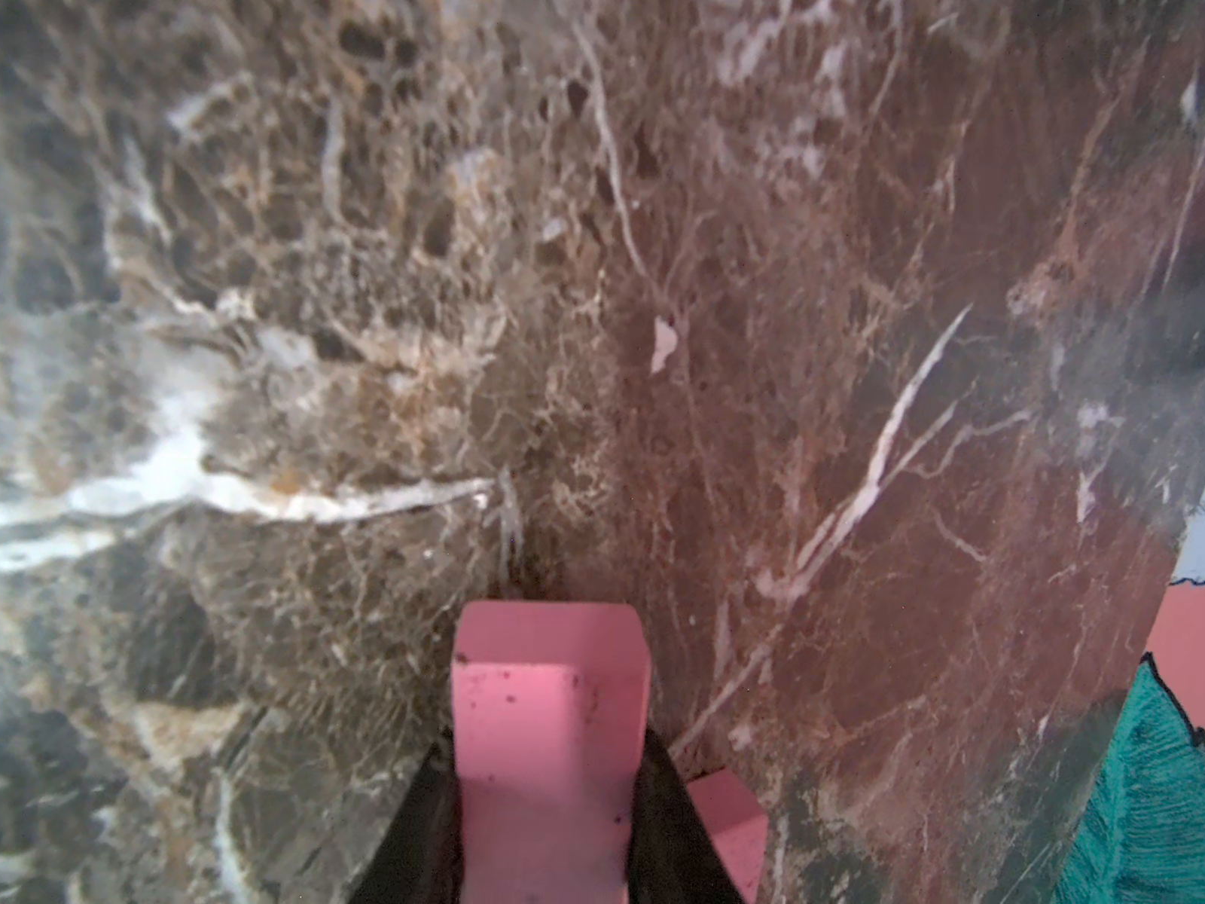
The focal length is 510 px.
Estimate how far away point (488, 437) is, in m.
0.088
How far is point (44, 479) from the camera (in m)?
0.067
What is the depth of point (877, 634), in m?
0.145
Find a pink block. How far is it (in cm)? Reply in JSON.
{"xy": [553, 664], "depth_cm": 7.3}
